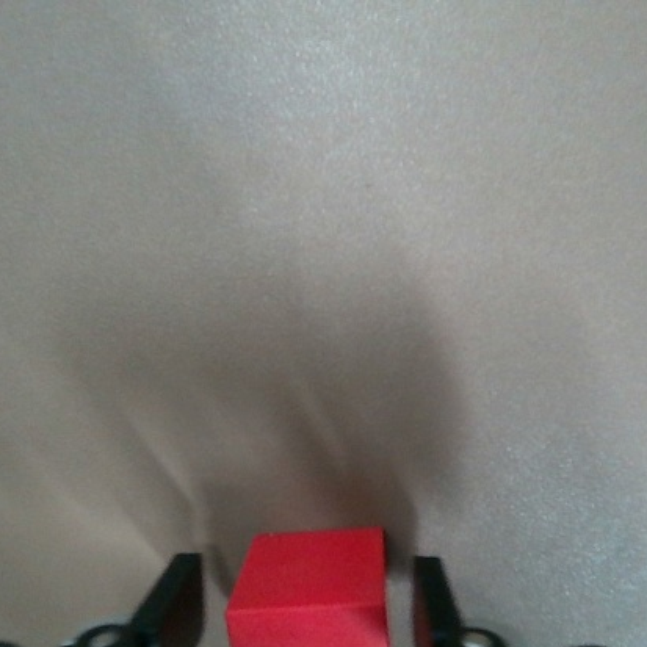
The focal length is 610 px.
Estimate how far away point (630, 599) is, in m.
0.161
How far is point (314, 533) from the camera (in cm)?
16.1
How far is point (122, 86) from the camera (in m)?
0.138
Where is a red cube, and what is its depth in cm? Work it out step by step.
Location: (306, 622)
Endpoints: (230, 641), (385, 631)
Apparent size = √((385 - 230)² + (641 - 631)²) = 155 px
Real size ≈ 3.2 cm
Depth = focal length · real size / apparent size = 610 · 3.2 / 155 = 12.6 cm
